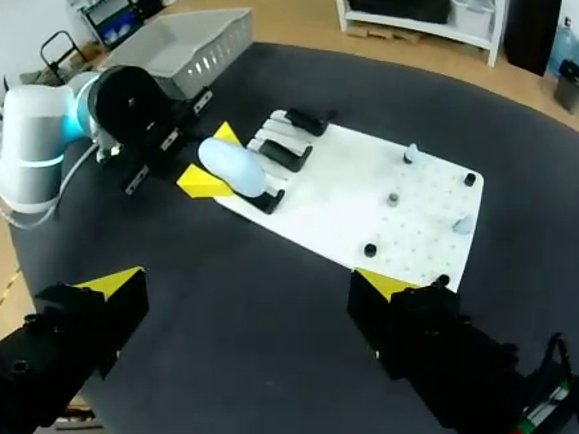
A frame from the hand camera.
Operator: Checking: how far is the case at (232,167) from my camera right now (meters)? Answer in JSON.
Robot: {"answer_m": 0.189}
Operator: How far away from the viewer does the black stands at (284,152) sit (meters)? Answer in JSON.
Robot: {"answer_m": 0.320}
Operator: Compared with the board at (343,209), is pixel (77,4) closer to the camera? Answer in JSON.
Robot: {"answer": false}
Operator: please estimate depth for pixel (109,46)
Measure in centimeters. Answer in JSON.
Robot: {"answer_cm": 255.7}
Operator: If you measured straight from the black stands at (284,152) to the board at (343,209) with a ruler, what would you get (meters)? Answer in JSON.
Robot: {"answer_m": 0.096}
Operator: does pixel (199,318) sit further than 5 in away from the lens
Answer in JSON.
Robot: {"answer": true}
